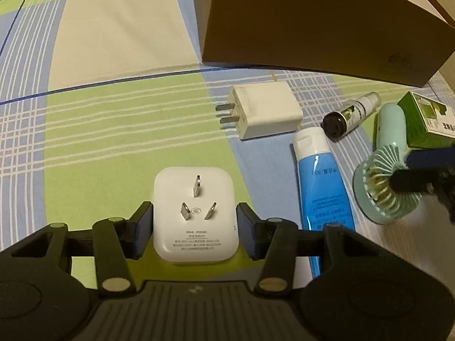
Spin the picture a full turn in its own plane. Which side of the blue tube is the white charger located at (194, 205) on then, left or right? Answer: left
Is it accurate to tell a viewer of this photo that the white charger sits on the right side of the blue tube? Answer: no
